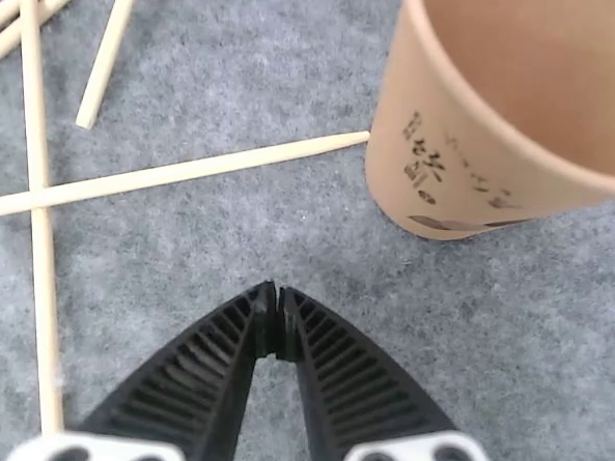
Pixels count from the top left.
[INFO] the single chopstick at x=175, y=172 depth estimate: 15.9 centimeters
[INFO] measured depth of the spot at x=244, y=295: 12.4 centimeters
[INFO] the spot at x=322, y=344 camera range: 10.6 centimeters
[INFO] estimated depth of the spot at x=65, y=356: 14.5 centimeters
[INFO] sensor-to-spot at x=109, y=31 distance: 16.8 centimeters
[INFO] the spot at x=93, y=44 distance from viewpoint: 17.3 centimeters
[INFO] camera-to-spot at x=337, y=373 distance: 9.6 centimeters
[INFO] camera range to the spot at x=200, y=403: 8.9 centimeters
